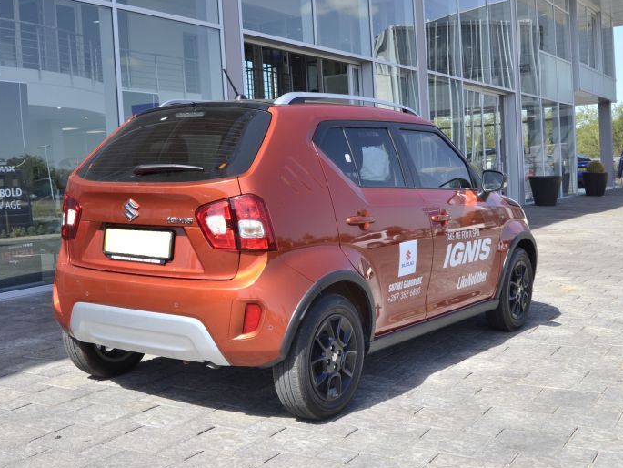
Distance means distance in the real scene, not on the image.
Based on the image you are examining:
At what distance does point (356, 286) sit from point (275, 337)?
0.66 m

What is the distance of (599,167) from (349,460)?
25537 millimetres

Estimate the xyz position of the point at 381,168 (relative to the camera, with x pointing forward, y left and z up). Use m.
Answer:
(4.51, -0.41, 0.38)

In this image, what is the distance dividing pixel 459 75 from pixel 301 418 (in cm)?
1503

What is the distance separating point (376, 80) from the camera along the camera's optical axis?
1399 cm

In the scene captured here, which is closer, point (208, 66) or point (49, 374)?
point (49, 374)

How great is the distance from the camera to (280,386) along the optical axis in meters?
3.72

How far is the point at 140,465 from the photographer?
329 cm

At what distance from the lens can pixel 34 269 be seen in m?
8.29

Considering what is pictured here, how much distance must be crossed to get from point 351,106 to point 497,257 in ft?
5.74

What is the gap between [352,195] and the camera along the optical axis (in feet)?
13.6

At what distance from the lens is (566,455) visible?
3.34 meters

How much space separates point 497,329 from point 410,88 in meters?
10.2

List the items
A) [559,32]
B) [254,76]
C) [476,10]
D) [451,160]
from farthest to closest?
[559,32] → [476,10] → [254,76] → [451,160]

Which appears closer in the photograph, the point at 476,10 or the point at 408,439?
the point at 408,439

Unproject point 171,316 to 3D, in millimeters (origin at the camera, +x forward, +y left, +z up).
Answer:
(3632, 660, -388)

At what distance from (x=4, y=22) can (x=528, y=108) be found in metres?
17.4

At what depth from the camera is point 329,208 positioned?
3.94m

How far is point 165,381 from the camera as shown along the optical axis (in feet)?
15.1

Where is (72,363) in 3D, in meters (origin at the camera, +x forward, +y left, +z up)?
(5.02, 1.56, -0.84)

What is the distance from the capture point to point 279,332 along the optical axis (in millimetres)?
3567

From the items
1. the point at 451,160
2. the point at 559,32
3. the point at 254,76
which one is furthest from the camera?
the point at 559,32

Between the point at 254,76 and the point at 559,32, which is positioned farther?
the point at 559,32
